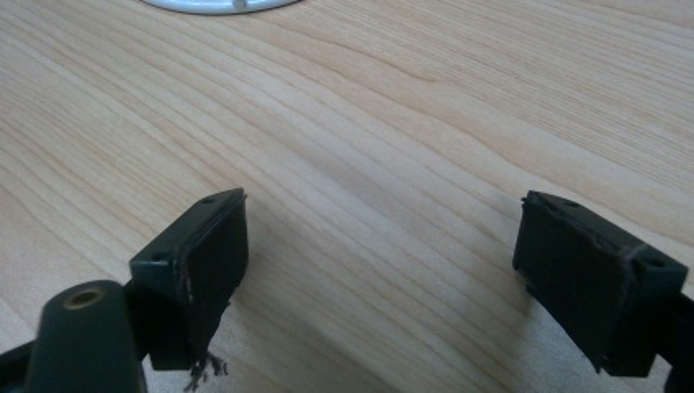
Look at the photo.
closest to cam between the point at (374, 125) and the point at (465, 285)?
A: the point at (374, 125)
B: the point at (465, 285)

B

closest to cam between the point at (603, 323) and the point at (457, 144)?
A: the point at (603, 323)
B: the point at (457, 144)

A

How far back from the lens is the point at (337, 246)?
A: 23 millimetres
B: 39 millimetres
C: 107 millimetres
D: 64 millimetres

C

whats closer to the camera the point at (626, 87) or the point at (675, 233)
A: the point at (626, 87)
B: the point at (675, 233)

B

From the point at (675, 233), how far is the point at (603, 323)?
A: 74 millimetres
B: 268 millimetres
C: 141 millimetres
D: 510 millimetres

A

